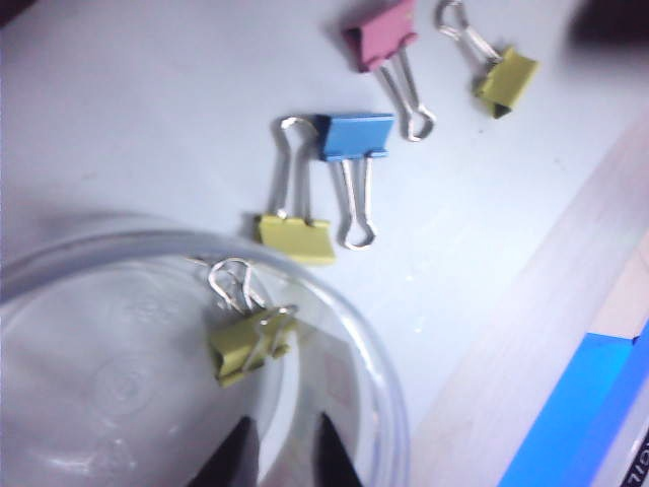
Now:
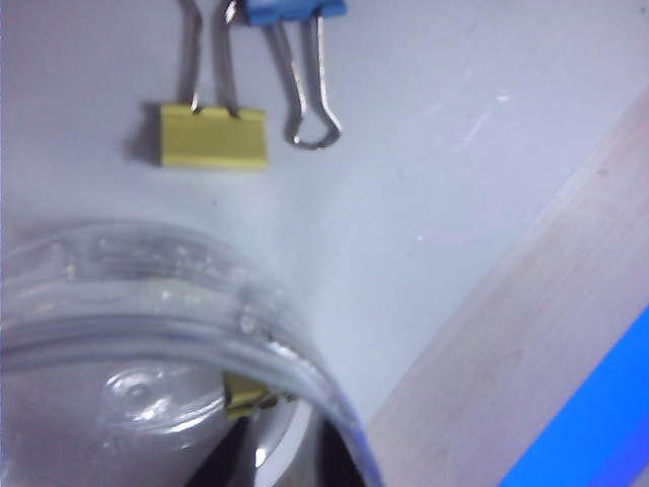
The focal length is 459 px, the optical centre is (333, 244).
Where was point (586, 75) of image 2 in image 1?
[528, 202]
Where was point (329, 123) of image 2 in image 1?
[368, 230]
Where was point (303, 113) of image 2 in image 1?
[351, 222]
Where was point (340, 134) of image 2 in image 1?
[375, 238]
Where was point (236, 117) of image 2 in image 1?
[310, 225]
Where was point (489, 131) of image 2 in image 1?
[470, 239]
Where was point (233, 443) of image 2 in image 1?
on the gripper
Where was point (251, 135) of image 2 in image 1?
[321, 238]
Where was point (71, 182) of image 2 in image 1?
[183, 272]
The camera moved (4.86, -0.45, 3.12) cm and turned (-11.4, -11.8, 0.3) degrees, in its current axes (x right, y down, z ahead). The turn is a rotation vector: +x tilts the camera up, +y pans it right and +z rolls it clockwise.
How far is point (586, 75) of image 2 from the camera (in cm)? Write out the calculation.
Same point in image 1: (528, 202)
Lens distortion: small
With the camera's turn undone = (528, 202) rotated by (11.4, 11.8, -0.3) degrees = (664, 94)
Parallax in x = 664 - 586 = 78 px
Pixels from centre = 664 - 333 = 331 px
Depth = (focal length × move right - pixels from centre × move ahead) / parallax = (459 × 4.86 - 331 × 3.12) / 78 = (2230.74 - 1032.72) / 78 = 1198.02 / 78 = 15.4 cm
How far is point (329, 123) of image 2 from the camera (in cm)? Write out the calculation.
Same point in image 1: (368, 230)
Lens distortion: small
With the camera's turn undone = (368, 230) rotated by (11.4, 11.8, -0.3) degrees = (468, 134)
Parallax in x = 468 - 329 = 139 px
Pixels from centre = 468 - 333 = 135 px
Depth = (focal length × move right - pixels from centre × move ahead) / parallax = (459 × 4.86 - 135 × 3.12) / 139 = (2230.74 - 421.2) / 139 = 1809.54 / 139 = 13.0 cm
